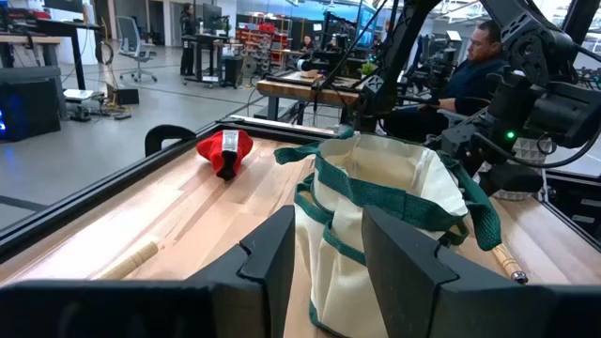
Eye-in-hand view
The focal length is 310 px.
In the direction the gripper is pointing, how far off is the bag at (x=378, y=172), in centimeters?
Answer: 23.7 cm
Where's the wooden handle at (x=516, y=273) relative to you, gripper frame, all three ways, in centimeters?
Answer: right: 25.3 cm, down: 18.8 cm, forward: 20.9 cm
The bag on the left side of the tool?
Answer: no
